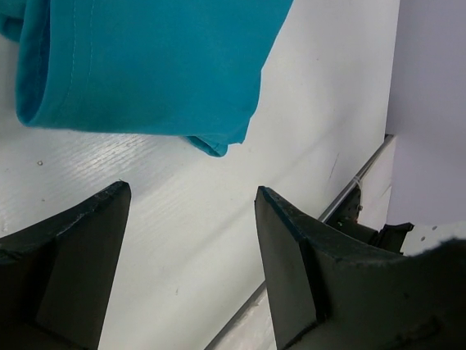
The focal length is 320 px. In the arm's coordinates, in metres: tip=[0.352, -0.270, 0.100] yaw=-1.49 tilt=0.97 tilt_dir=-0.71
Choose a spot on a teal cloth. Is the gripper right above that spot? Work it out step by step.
Teal cloth: pixel (139, 44)
Spot straight below the gripper: (100, 157)
Error right in the image ≈ 0.006 m
Error up in the image ≈ 0.068 m
Image right, in the arm's axes = (cos(yaw), sin(yaw)) = (cos(-1.49), sin(-1.49)) = (0.081, -0.997)
Image up, in the arm's axes = (-sin(yaw), cos(yaw)) = (0.997, 0.081)
Move = error right * image right + error up * image up = 0.006 * (0.081, -0.997) + 0.068 * (0.997, 0.081) = (0.068, 0.000) m
Goal = tip + move = (0.352, -0.270) + (0.068, 0.000) = (0.420, -0.270) m
Length of the move = sqrt(0.068^2 + 0.000^2) = 0.068 m
Lined up (within 0.02 m)? 0.068 >= 0.02, so no
